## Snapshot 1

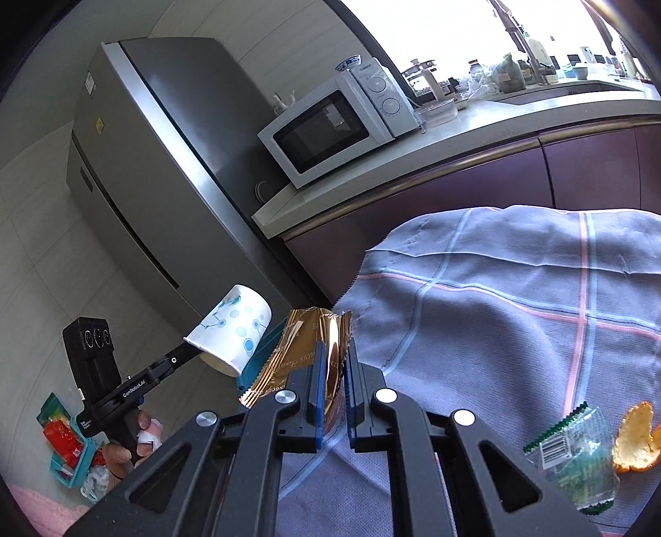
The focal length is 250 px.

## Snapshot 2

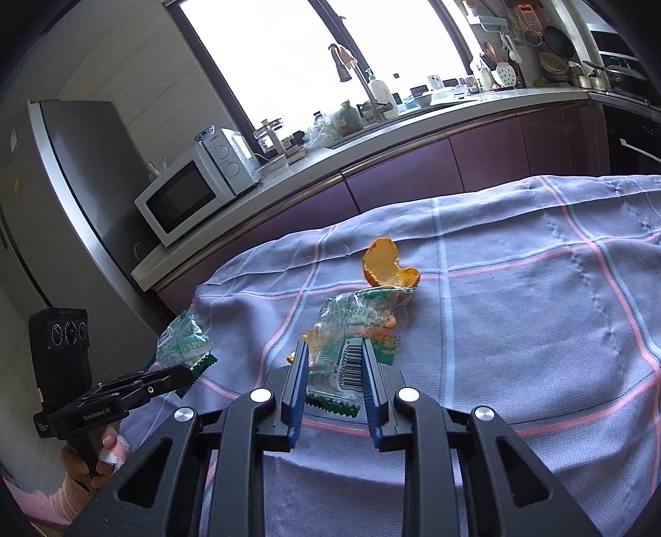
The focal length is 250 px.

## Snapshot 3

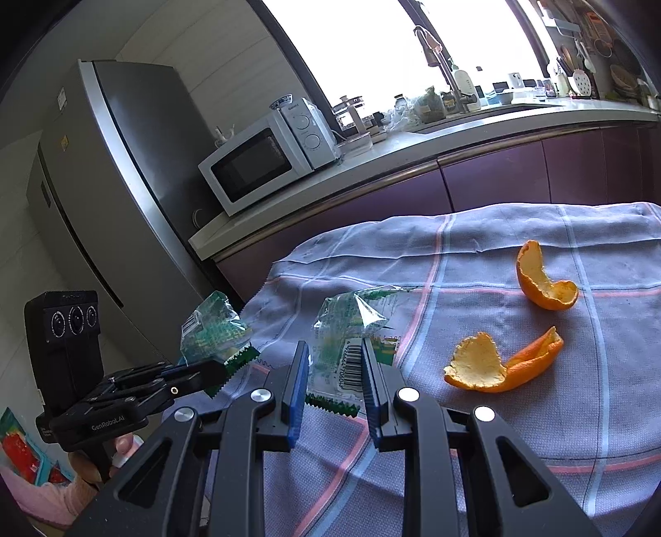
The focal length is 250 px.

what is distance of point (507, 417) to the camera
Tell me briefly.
Approximately 12.0 centimeters.
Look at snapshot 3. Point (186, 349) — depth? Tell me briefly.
Estimated at 16.8 centimeters.
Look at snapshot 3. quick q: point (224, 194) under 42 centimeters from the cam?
no
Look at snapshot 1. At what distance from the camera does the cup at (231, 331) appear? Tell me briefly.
About 21.9 centimeters from the camera.
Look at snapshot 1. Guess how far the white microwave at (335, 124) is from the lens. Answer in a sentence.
It's about 63.3 centimeters away.
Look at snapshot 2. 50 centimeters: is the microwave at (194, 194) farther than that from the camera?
yes
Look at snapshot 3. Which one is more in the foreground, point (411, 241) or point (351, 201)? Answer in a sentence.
It's point (411, 241).
